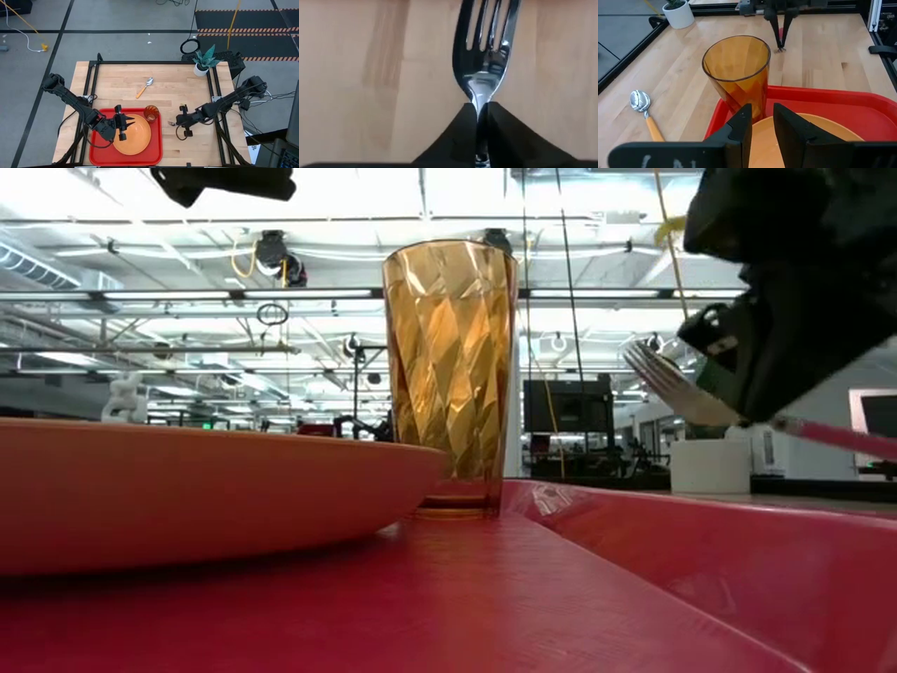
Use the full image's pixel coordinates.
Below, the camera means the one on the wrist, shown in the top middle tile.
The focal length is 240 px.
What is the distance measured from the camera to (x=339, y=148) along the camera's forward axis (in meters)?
0.17

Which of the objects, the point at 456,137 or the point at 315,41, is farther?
the point at 315,41

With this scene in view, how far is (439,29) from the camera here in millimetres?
172

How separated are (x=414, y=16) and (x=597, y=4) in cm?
13.1

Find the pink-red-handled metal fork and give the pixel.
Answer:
(489,33)

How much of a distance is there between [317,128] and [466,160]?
146 millimetres

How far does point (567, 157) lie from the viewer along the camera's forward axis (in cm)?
6.0

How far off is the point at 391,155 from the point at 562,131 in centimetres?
11.1

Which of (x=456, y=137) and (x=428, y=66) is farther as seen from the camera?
(x=428, y=66)

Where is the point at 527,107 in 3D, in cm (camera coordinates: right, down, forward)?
(5.2, 1.5, 15.7)

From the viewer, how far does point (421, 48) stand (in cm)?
17.1

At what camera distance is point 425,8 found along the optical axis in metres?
0.18

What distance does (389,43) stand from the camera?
17.4 cm

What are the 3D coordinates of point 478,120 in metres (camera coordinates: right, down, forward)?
(0.011, 0.013, 0.090)

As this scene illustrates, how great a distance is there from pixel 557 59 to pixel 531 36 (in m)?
0.02

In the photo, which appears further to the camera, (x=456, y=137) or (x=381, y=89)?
(x=381, y=89)

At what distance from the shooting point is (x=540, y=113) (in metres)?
0.16

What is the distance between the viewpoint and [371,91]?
0.555ft
